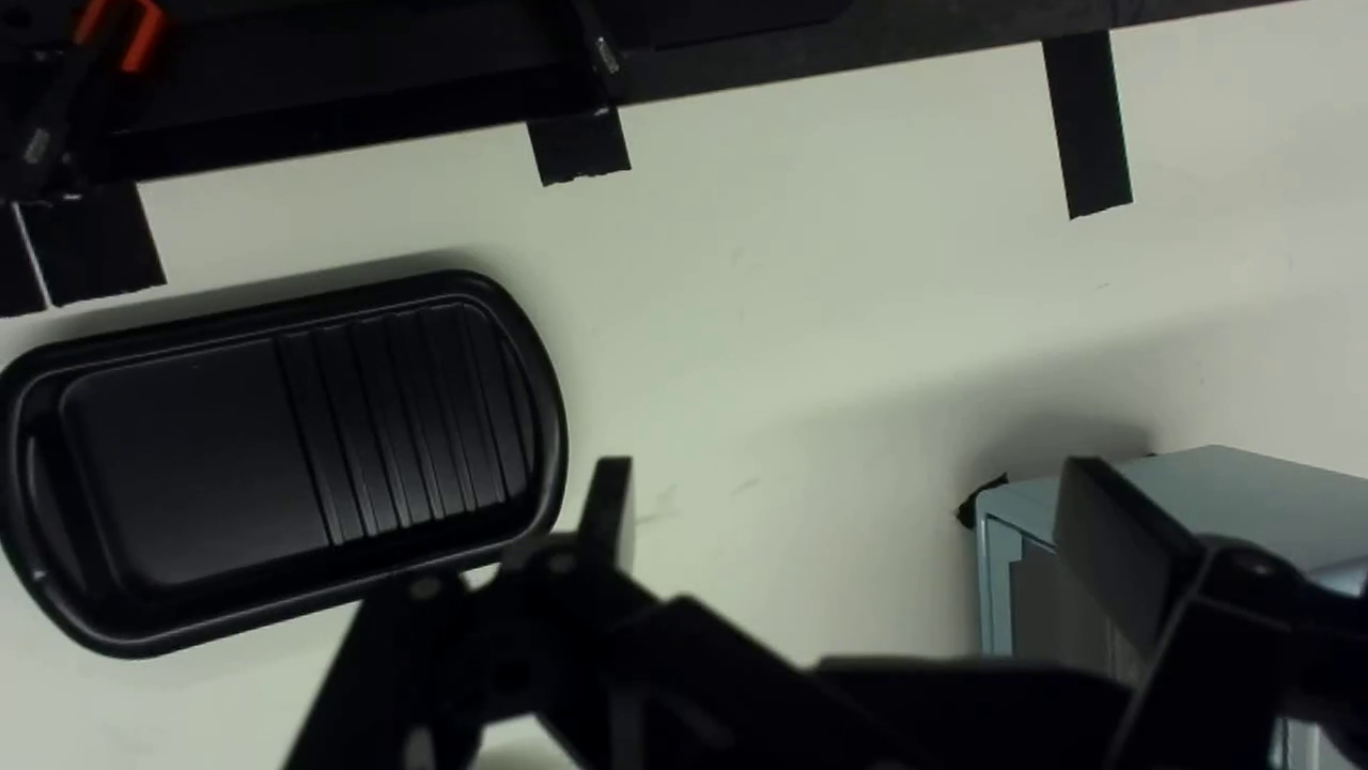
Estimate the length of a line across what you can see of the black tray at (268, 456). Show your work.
Physical size ≈ 15.3 cm
Opposite edges: (251, 309), (307, 611)
Size in pixels = √((307 − 251)² + (611 − 309)²) = 307 px
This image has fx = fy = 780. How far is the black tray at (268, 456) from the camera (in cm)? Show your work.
Distance = focal length × physical size ÷ size in pixels = 780 × 15.3 ÷ 307 = 38.9 cm
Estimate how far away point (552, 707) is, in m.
0.117
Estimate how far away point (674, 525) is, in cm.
46.3
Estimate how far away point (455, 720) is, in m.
0.110
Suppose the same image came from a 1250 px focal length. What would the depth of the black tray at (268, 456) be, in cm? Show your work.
Distance = focal length × physical size ÷ size in pixels = 1250 × 15.3 ÷ 307 = 62.3 cm
